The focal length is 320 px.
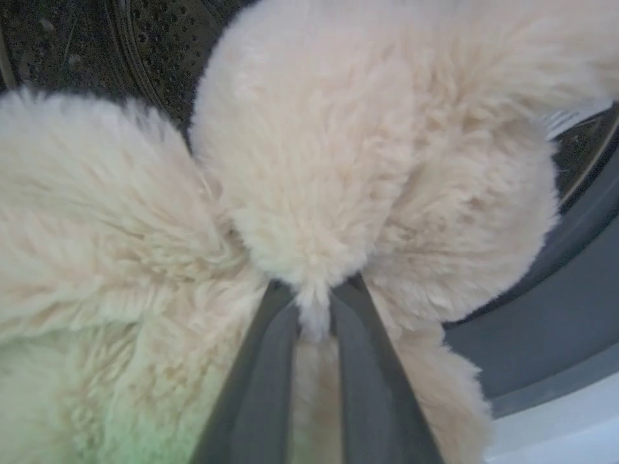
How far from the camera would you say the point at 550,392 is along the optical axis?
14.7cm

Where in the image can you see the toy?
[313, 161]

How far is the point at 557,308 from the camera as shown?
0.161m

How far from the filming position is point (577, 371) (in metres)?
0.141

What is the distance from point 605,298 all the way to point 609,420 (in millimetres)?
95

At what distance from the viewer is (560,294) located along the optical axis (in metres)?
0.163

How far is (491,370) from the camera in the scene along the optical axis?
0.550 feet

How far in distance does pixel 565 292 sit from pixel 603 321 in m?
0.024

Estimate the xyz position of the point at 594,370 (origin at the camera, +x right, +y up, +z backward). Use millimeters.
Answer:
(133, -65, -137)

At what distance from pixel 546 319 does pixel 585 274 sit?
3.1cm

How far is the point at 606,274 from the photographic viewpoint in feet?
0.477

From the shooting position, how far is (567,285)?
0.529 feet

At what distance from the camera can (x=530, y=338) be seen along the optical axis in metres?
0.164

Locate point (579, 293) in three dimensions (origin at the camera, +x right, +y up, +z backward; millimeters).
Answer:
(140, -32, -154)
